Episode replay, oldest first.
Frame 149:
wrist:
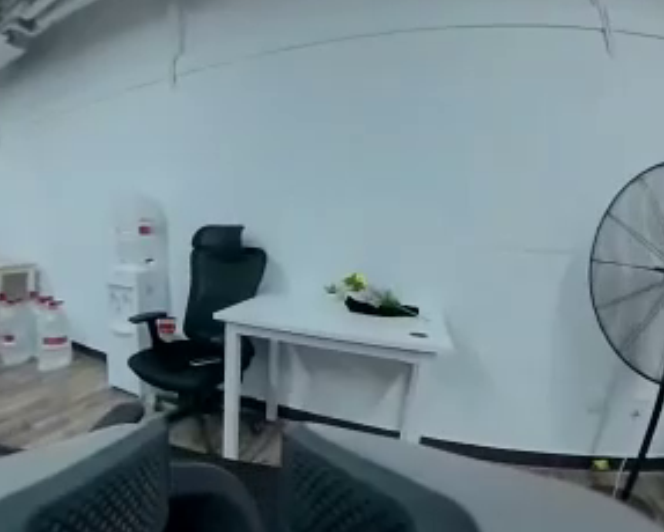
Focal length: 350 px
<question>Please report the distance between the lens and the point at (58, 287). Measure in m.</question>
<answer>Somewhere near 2.76 metres.</answer>
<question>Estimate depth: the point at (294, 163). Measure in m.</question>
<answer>Depth: 2.16 metres.</answer>
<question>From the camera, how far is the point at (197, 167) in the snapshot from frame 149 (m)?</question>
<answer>Around 2.31 metres.</answer>
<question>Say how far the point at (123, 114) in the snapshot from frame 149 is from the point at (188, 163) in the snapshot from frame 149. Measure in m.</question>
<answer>0.88 metres or so.</answer>
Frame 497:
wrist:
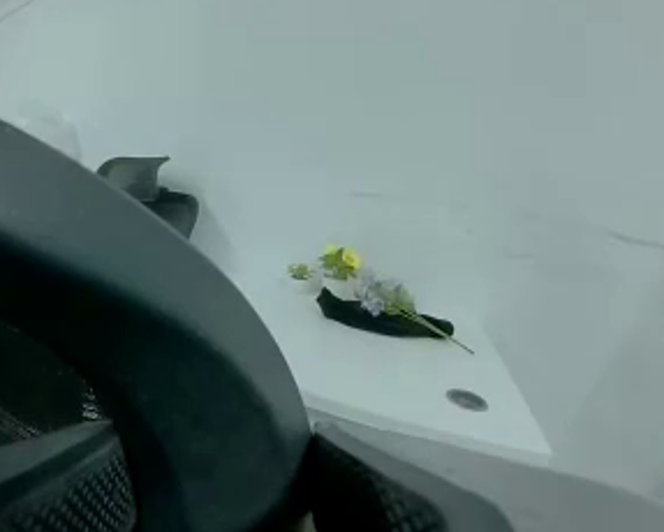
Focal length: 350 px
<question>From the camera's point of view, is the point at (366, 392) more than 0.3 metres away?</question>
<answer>yes</answer>
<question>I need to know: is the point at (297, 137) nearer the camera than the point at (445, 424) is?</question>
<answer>no</answer>
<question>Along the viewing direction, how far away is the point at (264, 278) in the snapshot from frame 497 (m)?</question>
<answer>Depth: 1.27 metres.</answer>
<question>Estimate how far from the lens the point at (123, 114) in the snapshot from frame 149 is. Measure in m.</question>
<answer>That's 2.43 metres.</answer>
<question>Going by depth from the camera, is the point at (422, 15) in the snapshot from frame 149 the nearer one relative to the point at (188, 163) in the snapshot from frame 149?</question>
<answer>yes</answer>
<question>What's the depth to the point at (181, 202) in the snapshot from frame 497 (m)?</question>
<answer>1.19 metres from the camera.</answer>
